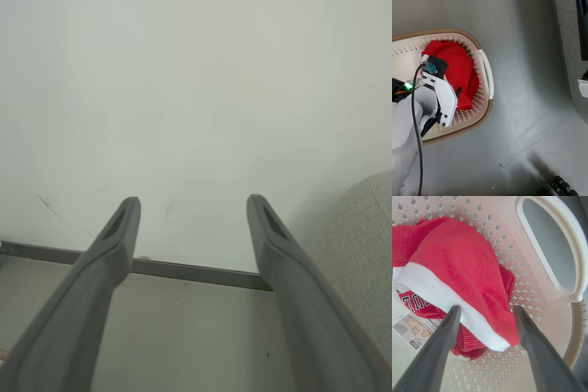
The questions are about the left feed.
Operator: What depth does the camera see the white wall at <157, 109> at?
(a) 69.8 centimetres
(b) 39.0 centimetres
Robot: (b) 39.0 centimetres
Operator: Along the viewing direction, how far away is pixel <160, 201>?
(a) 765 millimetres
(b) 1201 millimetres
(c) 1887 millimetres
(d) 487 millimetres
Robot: (d) 487 millimetres
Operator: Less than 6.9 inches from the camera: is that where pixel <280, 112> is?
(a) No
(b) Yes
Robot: (a) No
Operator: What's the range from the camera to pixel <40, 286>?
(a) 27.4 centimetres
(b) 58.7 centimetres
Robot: (b) 58.7 centimetres
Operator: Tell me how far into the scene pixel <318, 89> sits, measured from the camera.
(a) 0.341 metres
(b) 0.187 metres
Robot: (a) 0.341 metres
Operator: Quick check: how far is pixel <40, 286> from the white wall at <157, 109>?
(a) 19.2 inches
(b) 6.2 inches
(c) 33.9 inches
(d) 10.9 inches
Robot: (a) 19.2 inches
